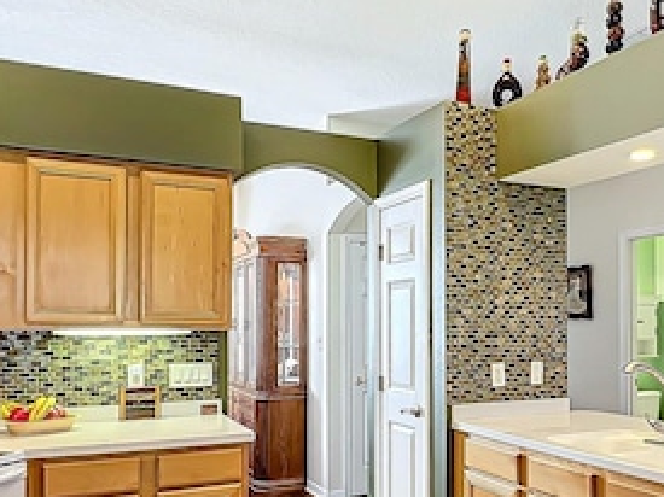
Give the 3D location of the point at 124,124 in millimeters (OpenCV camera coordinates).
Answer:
(-934, -544, 3185)

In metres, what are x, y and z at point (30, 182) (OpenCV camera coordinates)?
(-1.31, -0.27, 3.05)

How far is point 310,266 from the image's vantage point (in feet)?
18.3

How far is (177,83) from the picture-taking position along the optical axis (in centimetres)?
396

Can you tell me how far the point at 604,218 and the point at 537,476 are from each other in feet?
10.7

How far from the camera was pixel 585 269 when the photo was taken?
5.40 meters

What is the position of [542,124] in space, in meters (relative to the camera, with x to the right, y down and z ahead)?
(0.97, -0.55, 3.04)

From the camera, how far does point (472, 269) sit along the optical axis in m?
3.26

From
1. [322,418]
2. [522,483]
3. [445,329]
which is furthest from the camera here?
[322,418]

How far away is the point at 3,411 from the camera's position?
9.61ft

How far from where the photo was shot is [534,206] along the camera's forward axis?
3.45m

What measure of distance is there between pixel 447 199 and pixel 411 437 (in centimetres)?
127

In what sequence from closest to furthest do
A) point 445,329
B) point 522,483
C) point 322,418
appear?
1. point 522,483
2. point 445,329
3. point 322,418

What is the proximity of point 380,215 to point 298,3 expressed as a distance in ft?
4.25

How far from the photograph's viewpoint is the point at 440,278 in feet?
10.6

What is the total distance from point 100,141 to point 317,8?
114 centimetres

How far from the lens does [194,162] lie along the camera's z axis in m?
3.28

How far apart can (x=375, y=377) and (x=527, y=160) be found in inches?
59.8

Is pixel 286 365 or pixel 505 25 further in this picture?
pixel 286 365

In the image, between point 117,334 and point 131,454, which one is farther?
point 117,334

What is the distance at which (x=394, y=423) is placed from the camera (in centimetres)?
359

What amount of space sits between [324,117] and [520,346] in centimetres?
199

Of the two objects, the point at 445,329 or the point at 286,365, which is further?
the point at 286,365
